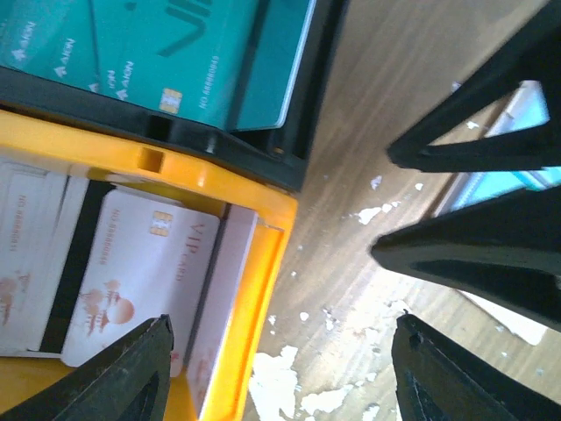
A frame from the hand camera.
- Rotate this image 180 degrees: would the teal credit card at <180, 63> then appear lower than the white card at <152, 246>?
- yes
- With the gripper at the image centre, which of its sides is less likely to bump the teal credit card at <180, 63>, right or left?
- right
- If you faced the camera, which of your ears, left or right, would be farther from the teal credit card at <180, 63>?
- left
